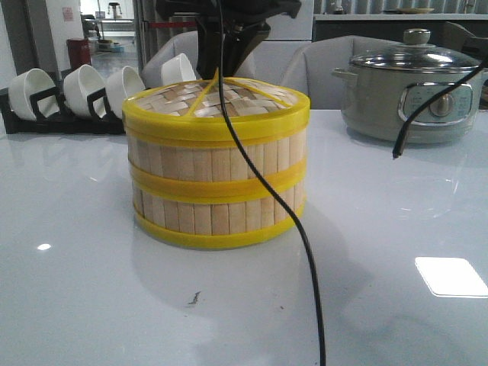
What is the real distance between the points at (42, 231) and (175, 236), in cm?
16.8
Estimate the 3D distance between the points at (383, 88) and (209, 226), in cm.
44.2
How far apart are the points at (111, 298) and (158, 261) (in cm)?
6.3
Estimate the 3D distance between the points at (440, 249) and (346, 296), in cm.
13.6
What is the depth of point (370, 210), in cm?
48.4
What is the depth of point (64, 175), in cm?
59.1
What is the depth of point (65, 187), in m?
0.55
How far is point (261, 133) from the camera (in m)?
0.36
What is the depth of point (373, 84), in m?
0.67
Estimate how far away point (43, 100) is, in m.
0.84
